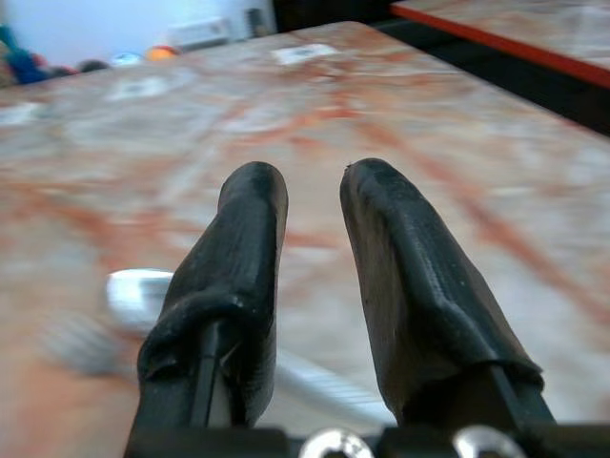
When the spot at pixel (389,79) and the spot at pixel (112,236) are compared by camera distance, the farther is the spot at pixel (389,79).
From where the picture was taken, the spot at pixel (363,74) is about 579 millimeters away.
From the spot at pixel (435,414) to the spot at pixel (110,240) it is 308 millimeters.
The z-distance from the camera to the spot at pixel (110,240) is 320 millimeters.
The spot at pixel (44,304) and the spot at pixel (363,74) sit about 498 millimeters from each other.
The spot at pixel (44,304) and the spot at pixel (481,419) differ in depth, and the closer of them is the spot at pixel (481,419).
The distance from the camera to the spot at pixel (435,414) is 77 millimeters.
